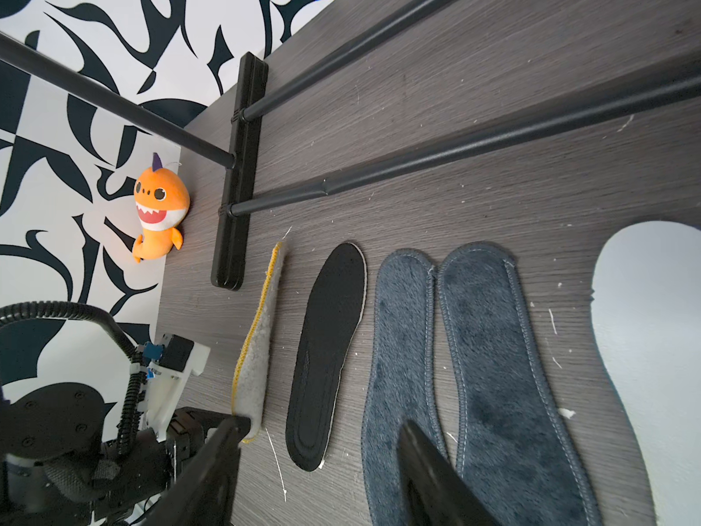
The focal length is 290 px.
**between the spot at pixel 30,78 and the spot at pixel 594,289 which is further from camera
a. the spot at pixel 30,78
b. the spot at pixel 594,289**
a

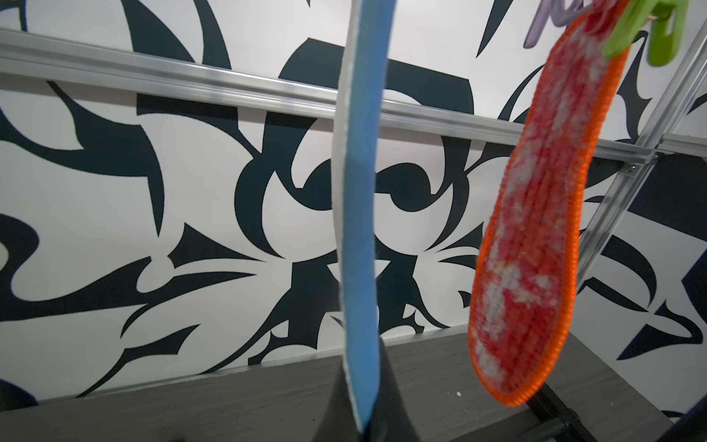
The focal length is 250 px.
**between the spot at pixel 248,46 and the spot at pixel 586,331 which is further from camera
a. the spot at pixel 586,331
b. the spot at pixel 248,46**
a

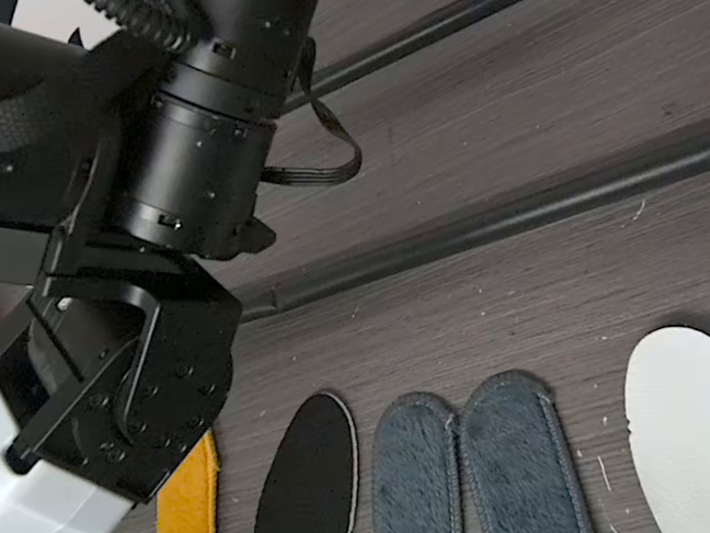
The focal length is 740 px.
**between the spot at pixel 198,3 and the spot at pixel 485,219 which is further from camera
a. the spot at pixel 198,3
b. the spot at pixel 485,219**
b

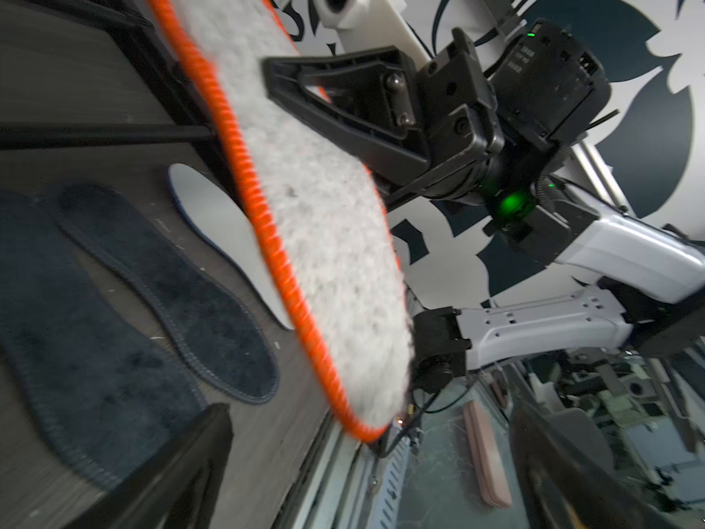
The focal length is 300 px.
**between the spot at pixel 255,204 and the spot at pixel 703,287 which is further from camera
a. the spot at pixel 703,287
b. the spot at pixel 255,204**
a

